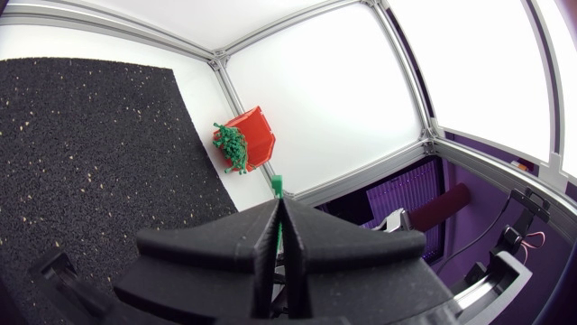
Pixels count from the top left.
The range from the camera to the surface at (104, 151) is 20.9 cm.
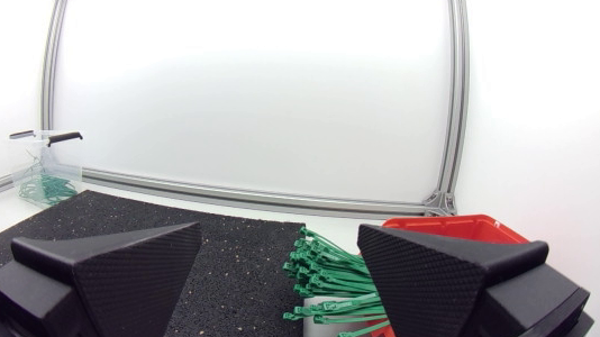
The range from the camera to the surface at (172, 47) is 56.9 cm.
